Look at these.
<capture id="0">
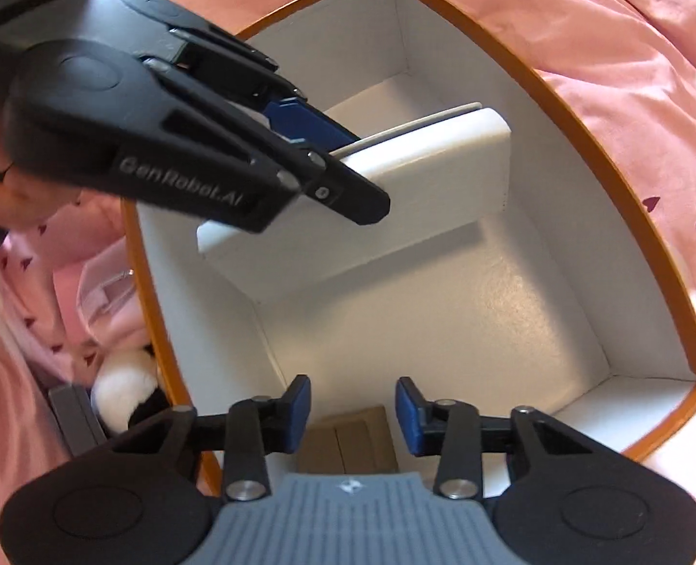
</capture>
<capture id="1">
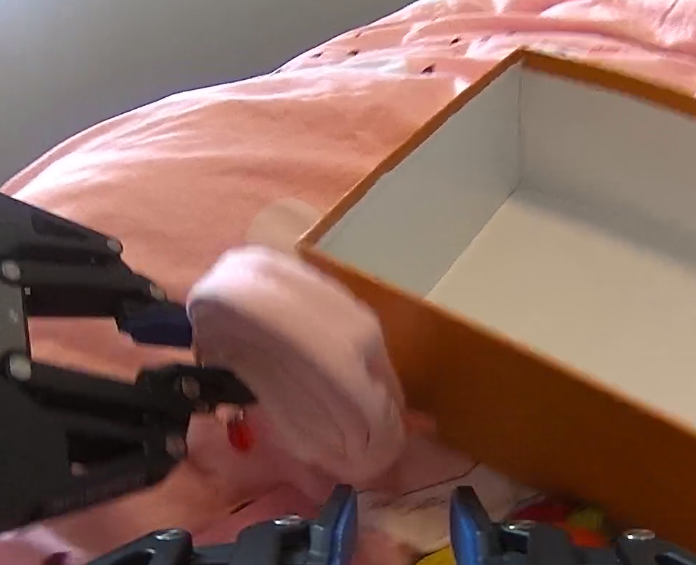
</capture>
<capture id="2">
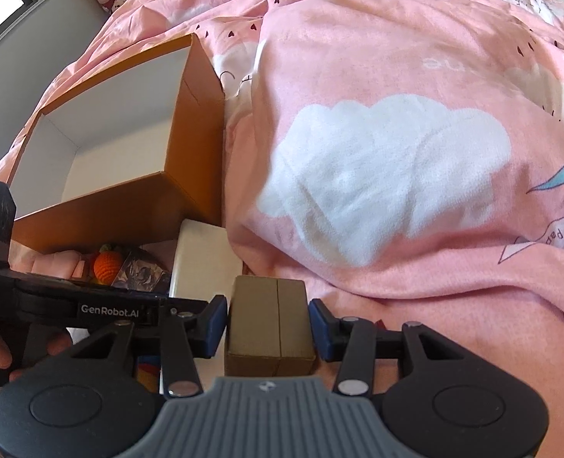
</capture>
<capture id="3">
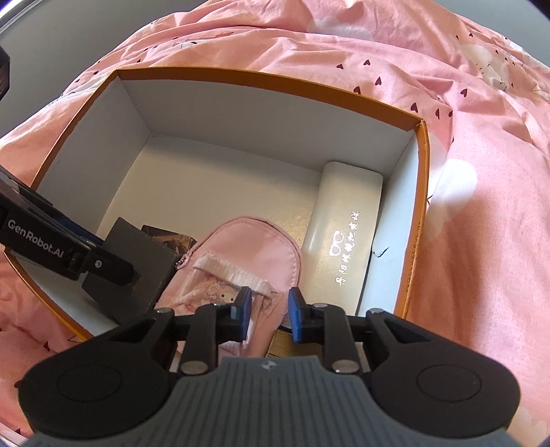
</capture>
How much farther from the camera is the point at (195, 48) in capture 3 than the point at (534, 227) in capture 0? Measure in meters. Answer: 0.078 m
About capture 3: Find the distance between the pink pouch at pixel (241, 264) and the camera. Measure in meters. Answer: around 0.179 m
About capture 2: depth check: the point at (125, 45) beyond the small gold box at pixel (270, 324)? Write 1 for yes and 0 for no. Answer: 1
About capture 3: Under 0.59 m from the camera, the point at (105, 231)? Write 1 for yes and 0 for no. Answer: 1
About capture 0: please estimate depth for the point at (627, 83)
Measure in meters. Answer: around 0.210 m
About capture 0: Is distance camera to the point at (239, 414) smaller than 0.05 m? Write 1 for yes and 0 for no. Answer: 0
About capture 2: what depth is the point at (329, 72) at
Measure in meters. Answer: around 0.180 m
